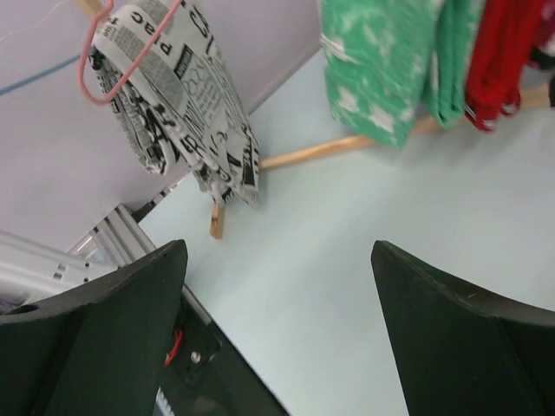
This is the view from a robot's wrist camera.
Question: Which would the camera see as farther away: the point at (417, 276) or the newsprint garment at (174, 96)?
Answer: the newsprint garment at (174, 96)

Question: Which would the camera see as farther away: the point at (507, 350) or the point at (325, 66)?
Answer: the point at (325, 66)

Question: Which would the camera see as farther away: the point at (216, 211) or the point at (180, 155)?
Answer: the point at (216, 211)

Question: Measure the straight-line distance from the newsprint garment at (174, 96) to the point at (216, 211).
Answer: 23.2 centimetres

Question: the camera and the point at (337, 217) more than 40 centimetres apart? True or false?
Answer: true

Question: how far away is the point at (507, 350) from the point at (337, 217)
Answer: 47.2 centimetres

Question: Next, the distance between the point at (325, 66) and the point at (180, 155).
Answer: 23.7 centimetres

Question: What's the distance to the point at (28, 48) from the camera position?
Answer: 50.2 centimetres

